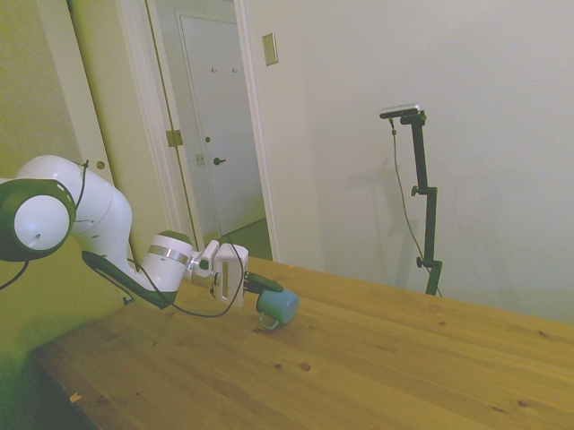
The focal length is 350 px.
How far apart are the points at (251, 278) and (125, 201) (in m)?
0.360
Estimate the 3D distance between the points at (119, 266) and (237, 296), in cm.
33.3
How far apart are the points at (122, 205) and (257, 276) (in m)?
0.379
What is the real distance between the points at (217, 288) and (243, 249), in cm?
15.3
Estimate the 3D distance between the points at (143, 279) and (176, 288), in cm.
8.7
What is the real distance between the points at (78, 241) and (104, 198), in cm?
9.2
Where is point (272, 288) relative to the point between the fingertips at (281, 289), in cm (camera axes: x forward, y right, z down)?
-1.1, -2.2, -0.5
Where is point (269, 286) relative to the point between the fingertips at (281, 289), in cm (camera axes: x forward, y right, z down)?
-1.5, -2.9, -1.2
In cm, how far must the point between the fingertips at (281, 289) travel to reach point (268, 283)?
3.7
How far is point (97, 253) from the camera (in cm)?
62.6
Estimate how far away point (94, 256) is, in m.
0.628
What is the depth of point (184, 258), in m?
0.811
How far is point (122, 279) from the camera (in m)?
0.676
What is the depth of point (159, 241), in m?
0.800
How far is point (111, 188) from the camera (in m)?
0.622
